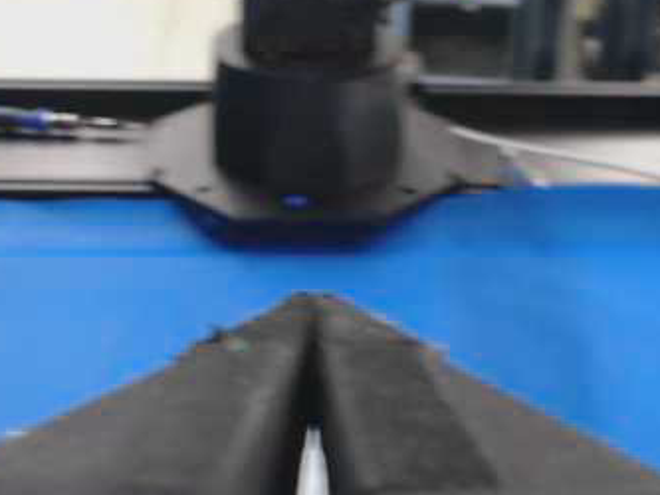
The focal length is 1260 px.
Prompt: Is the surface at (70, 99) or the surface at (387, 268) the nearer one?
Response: surface at (387, 268)

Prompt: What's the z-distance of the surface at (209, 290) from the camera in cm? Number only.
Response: 62.3

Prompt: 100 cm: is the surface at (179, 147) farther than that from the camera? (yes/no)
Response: No

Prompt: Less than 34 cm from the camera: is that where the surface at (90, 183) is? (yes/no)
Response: No

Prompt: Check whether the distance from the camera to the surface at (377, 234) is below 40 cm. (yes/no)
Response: No

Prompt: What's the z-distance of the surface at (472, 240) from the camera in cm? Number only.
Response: 66.9

